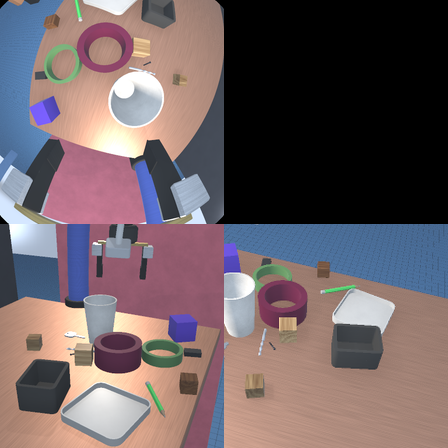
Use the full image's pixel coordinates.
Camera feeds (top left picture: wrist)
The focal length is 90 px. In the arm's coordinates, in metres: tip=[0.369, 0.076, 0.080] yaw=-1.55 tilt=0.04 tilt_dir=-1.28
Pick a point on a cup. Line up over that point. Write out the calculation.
Cup: at (135, 100)
Going straight down, the gripper lands at: (104, 101)
Gap right in the image ≈ 0.067 m
Gap up in the image ≈ 0.015 m
Image right, in the arm's axes = (cos(yaw), sin(yaw)) = (cos(-1.55), sin(-1.55)) = (0.021, -1.000)
Image up, in the arm's axes = (-sin(yaw), cos(yaw)) = (1.000, 0.021)
Move = gap right × image right + gap up × image up = 0.067 × (0.021, -1.000) + 0.015 × (1.000, 0.021) = (0.016, -0.067) m
Goal = tip + move = (0.369, 0.076) + (0.016, -0.067) = (0.385, 0.009) m
Length of the move = √(0.016² + (-0.067)²) = 0.069 m
Lined up already (within 0.02 m)? 0.069 ≥ 0.02, so no
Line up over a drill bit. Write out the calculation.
Drill bit: at (140, 70)
Going straight down, the gripper lands at: (104, 101)
Gap right in the image ≈ 0.086 m
Gap up in the image ≈ 0.078 m
Image right, in the arm's axes = (cos(yaw), sin(yaw)) = (cos(-1.55), sin(-1.55)) = (0.021, -1.000)
Image up, in the arm's axes = (-sin(yaw), cos(yaw)) = (1.000, 0.021)
Move = gap right × image right + gap up × image up = 0.086 × (0.021, -1.000) + 0.078 × (1.000, 0.021) = (0.080, -0.084) m
Goal = tip + move = (0.369, 0.076) + (0.080, -0.084) = (0.449, -0.008) m
Length of the move = √(0.080² + (-0.084)²) = 0.116 m
Lined up already (within 0.02 m)? 0.116 ≥ 0.02, so no
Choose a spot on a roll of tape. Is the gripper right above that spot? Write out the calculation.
Roll of tape: at (100, 32)
Going straight down, the gripper lands at: (104, 101)
Gap right in the image ≈ -0.005 m
Gap up in the image ≈ 0.159 m
Image right, in the arm's axes = (cos(yaw), sin(yaw)) = (cos(-1.55), sin(-1.55)) = (0.021, -1.000)
Image up, in the arm's axes = (-sin(yaw), cos(yaw)) = (1.000, 0.021)
Move = gap right × image right + gap up × image up = -0.005 × (0.021, -1.000) + 0.159 × (1.000, 0.021) = (0.159, 0.008) m
Goal = tip + move = (0.369, 0.076) + (0.159, 0.008) = (0.528, 0.084) m
Length of the move = √(0.159² + 0.008²) = 0.159 m
Lined up (within 0.02 m)? 0.159 ≥ 0.02, so no
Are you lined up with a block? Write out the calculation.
Block: at (45, 111)
Going straight down, the gripper lands at: (104, 101)
Gap right in the image ≈ -0.136 m
Gap up in the image ≈ 0.002 m
Image right, in the arm's axes = (cos(yaw), sin(yaw)) = (cos(-1.55), sin(-1.55)) = (0.021, -1.000)
Image up, in the arm's axes = (-sin(yaw), cos(yaw)) = (1.000, 0.021)
Move = gap right × image right + gap up × image up = -0.136 × (0.021, -1.000) + 0.002 × (1.000, 0.021) = (-0.001, 0.136) m
Goal = tip + move = (0.369, 0.076) + (-0.001, 0.136) = (0.368, 0.212) m
Length of the move = √((-0.001)² + 0.136²) = 0.136 m
Lined up (within 0.02 m)? 0.136 ≥ 0.02, so no
